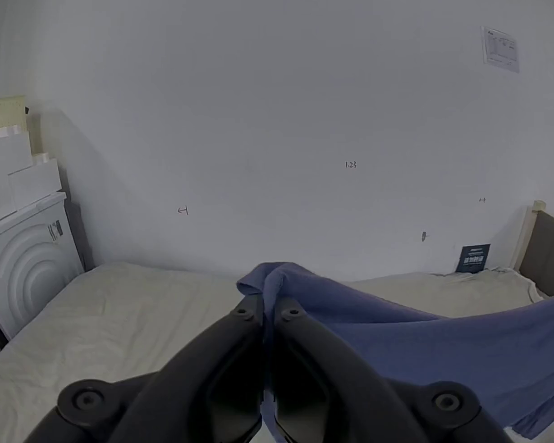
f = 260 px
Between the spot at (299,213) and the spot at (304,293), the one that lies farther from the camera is the spot at (299,213).
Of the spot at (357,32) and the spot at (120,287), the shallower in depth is the spot at (357,32).
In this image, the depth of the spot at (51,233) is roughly 83 centimeters.
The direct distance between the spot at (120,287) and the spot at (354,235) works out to 95 centimeters.
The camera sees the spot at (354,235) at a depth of 96 centimeters.
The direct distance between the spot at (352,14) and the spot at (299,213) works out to 75 centimeters.
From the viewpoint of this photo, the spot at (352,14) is 64 centimeters away.
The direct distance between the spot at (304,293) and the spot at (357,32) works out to 89 centimeters.
